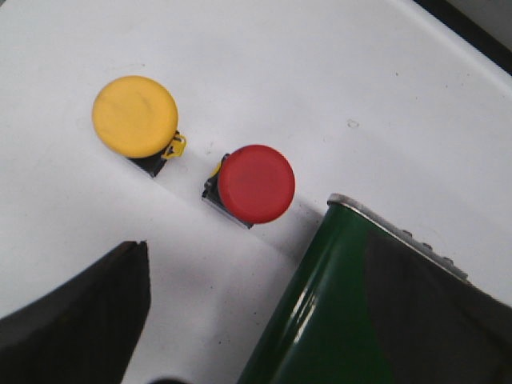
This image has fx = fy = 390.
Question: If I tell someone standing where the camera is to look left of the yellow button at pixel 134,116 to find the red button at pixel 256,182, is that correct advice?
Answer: no

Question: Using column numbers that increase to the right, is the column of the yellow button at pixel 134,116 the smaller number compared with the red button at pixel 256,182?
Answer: yes

